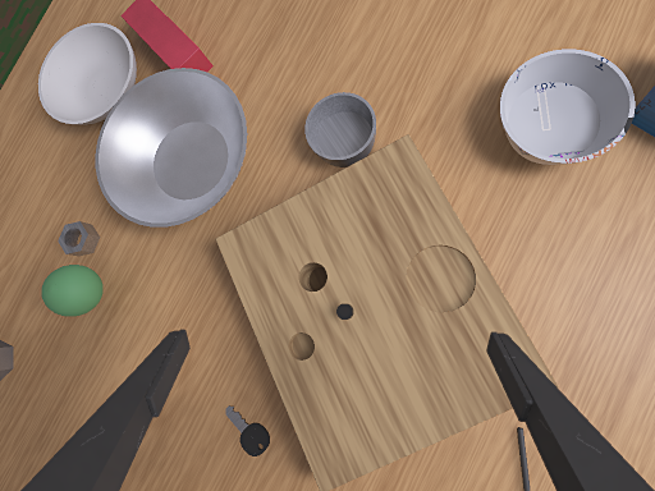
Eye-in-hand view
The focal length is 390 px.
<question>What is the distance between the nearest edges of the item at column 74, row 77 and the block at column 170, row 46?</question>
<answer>About 0.3 inches.</answer>
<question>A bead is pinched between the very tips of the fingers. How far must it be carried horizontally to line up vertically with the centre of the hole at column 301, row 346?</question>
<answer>About 2.0 inches.</answer>
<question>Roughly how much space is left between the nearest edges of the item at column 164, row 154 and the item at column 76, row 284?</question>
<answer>About 2.1 inches.</answer>
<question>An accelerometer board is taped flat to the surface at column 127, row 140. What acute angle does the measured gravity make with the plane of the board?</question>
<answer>About 39°.</answer>
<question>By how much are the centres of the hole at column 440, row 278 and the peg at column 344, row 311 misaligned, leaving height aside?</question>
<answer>About 2.5 inches.</answer>
